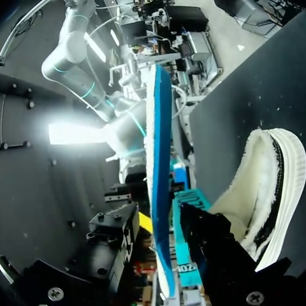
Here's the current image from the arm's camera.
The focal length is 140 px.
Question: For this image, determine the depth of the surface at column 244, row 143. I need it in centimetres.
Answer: 20.5

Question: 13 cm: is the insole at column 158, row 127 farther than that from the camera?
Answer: No

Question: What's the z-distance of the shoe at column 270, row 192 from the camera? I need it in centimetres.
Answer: 8.5

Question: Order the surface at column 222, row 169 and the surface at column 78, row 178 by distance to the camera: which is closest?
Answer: surface at column 222, row 169

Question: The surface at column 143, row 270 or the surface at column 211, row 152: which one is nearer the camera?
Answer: surface at column 211, row 152

